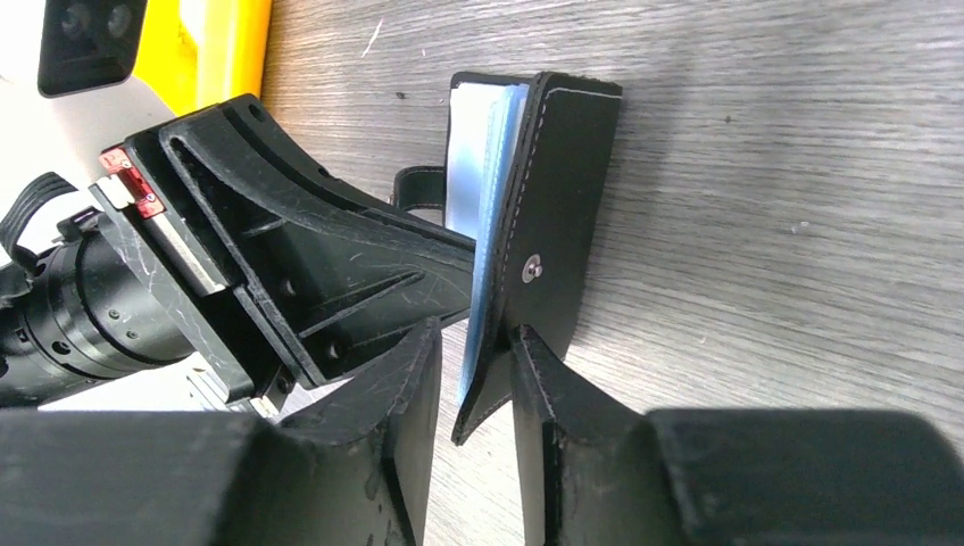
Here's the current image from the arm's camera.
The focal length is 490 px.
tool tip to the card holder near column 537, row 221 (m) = 0.039
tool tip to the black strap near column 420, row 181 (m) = 0.104
